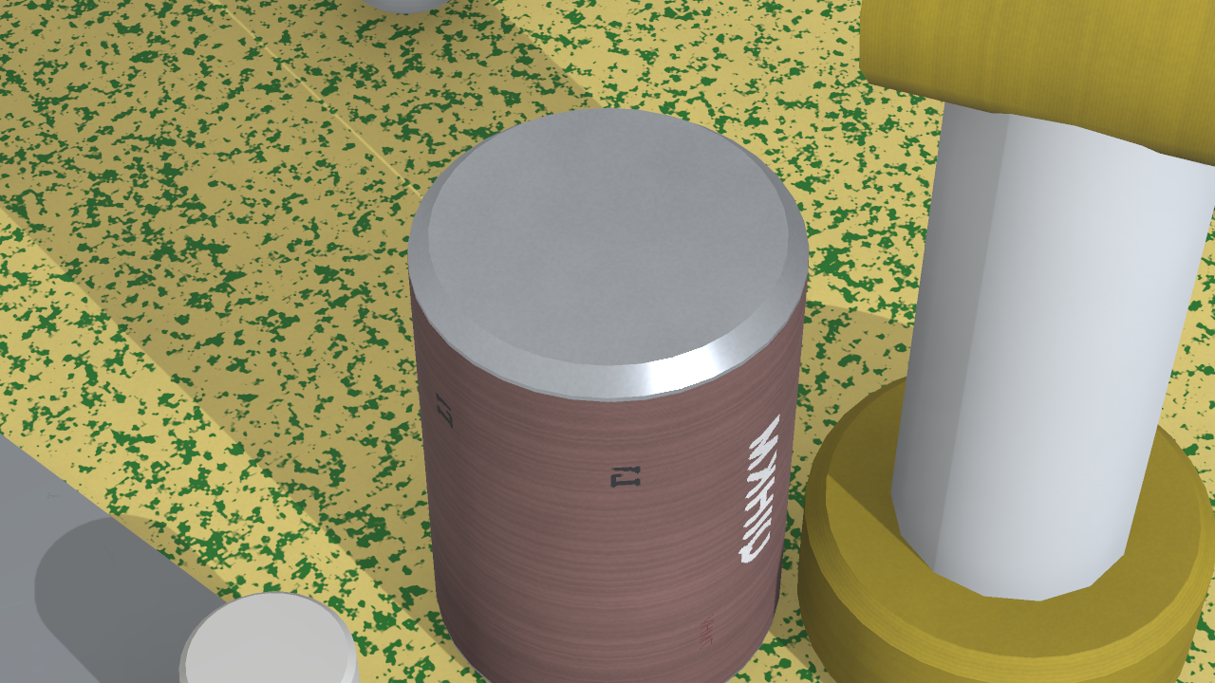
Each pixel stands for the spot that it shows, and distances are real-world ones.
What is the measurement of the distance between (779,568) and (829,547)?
0.059ft

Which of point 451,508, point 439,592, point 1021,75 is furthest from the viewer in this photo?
point 439,592

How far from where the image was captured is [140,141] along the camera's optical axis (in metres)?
0.626

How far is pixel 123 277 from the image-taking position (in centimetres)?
59.4

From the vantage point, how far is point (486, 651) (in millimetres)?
503

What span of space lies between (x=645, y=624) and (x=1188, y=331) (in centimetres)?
17.5

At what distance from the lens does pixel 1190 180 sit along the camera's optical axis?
0.406 metres

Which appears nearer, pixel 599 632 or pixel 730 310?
pixel 730 310

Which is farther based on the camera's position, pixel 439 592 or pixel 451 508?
pixel 439 592

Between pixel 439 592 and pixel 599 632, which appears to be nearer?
pixel 599 632

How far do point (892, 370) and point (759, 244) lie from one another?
0.439 ft

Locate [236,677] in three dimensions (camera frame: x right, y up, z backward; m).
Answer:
(-0.072, -0.065, -0.475)

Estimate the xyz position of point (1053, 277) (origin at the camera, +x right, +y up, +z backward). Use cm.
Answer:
(7.6, 1.1, -41.9)

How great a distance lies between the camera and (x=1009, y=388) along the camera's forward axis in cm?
44.3

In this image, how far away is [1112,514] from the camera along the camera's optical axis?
47.5 cm

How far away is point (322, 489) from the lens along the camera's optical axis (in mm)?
551

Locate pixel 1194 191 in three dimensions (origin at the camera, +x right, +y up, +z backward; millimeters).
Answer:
(98, 25, -410)

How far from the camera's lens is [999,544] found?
475 millimetres

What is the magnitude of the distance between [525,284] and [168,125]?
0.710 feet

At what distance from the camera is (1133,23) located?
1.206 ft

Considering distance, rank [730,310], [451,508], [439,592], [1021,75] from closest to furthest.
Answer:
[1021,75]
[730,310]
[451,508]
[439,592]

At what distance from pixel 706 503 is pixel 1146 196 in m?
0.104

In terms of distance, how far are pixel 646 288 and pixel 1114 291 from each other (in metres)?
0.082
